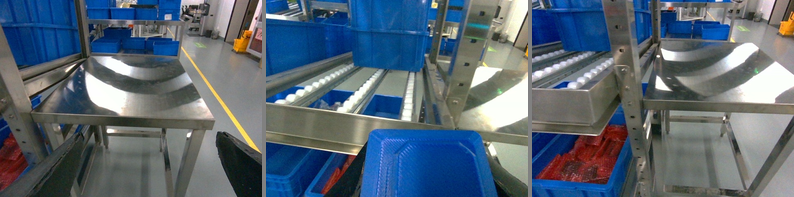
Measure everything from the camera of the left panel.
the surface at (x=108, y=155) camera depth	135.2 centimeters
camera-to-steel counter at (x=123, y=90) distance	62.3 centimeters
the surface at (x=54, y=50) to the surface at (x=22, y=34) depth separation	10.7 centimeters
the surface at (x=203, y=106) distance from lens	52.0 centimeters
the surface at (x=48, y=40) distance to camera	73.6 centimeters
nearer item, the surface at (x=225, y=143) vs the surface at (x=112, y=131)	the surface at (x=225, y=143)
